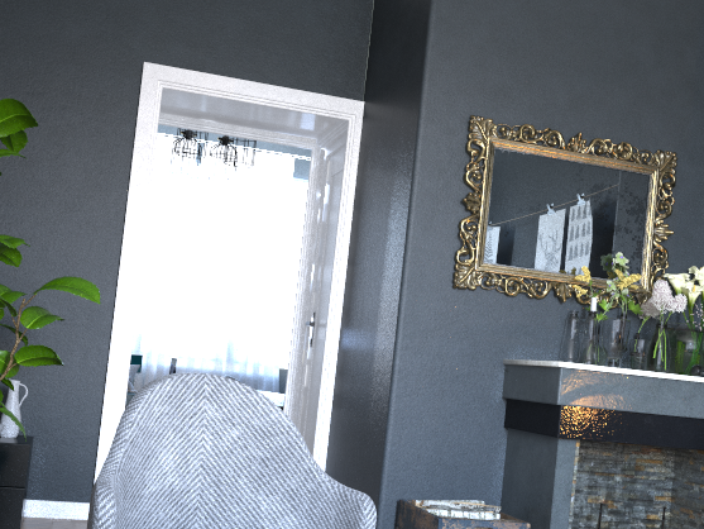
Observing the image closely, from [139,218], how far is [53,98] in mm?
707

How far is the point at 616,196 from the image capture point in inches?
201

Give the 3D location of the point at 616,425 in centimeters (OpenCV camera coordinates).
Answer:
(107, 65, 443)

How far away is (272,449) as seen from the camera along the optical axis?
2703 mm

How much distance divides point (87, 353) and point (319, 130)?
195 cm

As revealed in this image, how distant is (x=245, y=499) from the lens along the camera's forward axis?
2.68 metres

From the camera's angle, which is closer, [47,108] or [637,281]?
[637,281]

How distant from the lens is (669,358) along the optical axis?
480 cm

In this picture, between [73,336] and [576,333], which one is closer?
[576,333]

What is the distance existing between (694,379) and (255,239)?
6410 mm

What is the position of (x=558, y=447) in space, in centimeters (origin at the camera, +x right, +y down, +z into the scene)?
(82, 73, 440)

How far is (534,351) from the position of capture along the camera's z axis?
4.99 metres

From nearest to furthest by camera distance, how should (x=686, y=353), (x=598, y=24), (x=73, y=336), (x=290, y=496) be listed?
(x=290, y=496) < (x=686, y=353) < (x=598, y=24) < (x=73, y=336)

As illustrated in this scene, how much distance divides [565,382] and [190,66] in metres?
2.67

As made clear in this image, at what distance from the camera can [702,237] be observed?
206 inches

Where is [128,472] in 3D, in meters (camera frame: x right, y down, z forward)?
(-0.48, 0.45, 2.48)

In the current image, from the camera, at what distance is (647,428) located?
4464 mm

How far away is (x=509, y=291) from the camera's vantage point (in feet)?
16.2

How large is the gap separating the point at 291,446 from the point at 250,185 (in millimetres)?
7941

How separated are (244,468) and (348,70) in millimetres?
3700

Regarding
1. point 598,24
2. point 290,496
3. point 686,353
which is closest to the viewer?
point 290,496

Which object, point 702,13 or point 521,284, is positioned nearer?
point 521,284

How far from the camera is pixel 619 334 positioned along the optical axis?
4.85 meters
